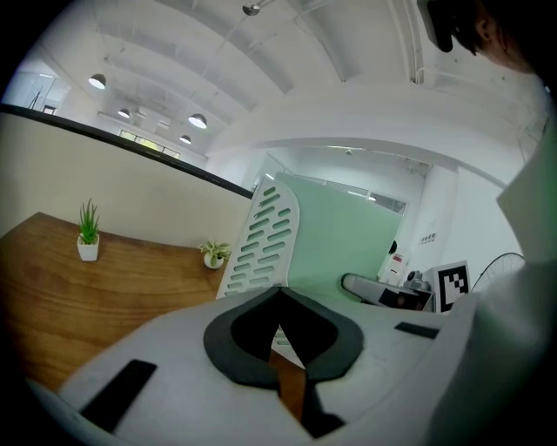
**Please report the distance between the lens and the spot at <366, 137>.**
Close to 1.192 metres.

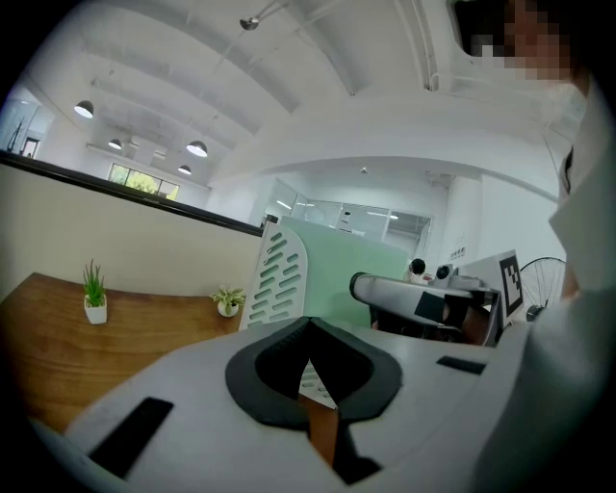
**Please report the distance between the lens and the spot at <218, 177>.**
Close to 3.954 metres.

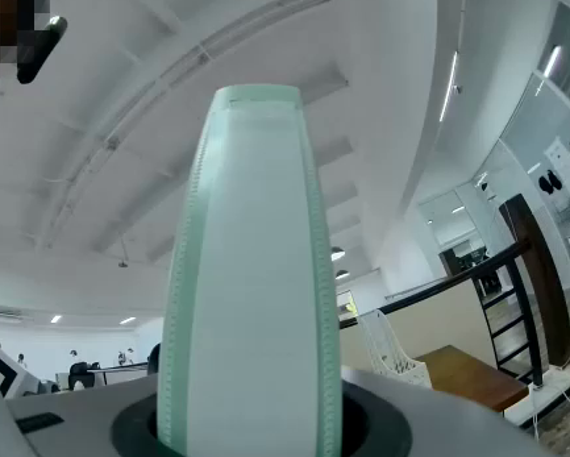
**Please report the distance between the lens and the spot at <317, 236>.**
Close to 0.072 metres.

